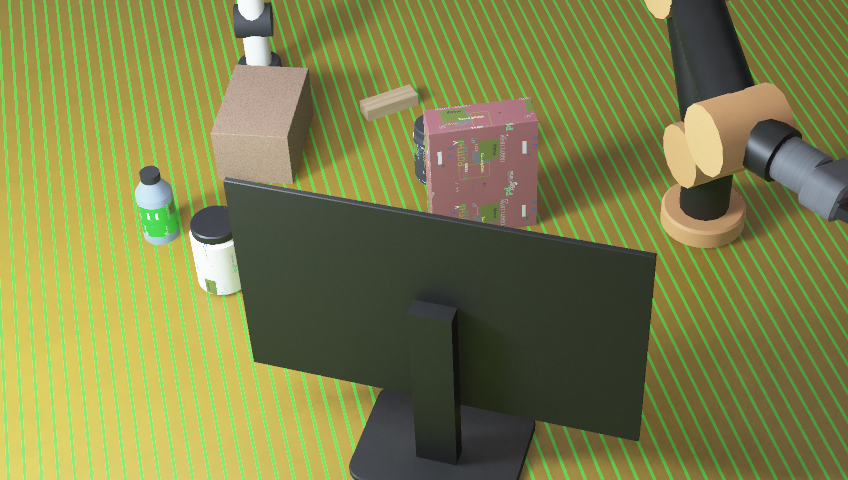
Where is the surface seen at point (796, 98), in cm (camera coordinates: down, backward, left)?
(-23.5, -251.8, -62.0)

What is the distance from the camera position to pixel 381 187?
2.394 m

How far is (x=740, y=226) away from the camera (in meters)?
2.264

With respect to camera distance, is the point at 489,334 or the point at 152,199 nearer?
the point at 489,334

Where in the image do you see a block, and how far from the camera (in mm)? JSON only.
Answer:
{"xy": [388, 102], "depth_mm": 2516}

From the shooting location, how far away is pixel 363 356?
192.1cm

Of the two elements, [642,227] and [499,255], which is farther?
[642,227]

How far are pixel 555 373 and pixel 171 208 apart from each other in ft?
2.413

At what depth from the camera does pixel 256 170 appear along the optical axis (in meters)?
2.397

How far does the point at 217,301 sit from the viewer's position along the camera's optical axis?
2.223 m

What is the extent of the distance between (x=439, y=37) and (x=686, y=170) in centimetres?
66.1

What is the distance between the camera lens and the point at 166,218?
7.503 ft

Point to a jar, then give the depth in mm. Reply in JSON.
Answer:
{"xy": [214, 251], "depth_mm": 2163}

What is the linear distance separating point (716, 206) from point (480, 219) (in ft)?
1.153

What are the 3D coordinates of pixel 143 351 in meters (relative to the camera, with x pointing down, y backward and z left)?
(0.159, -2.155, 0.400)

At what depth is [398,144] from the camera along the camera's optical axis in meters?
2.470

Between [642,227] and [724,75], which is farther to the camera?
[642,227]

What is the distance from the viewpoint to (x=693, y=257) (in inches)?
88.67

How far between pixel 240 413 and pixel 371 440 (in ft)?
0.628
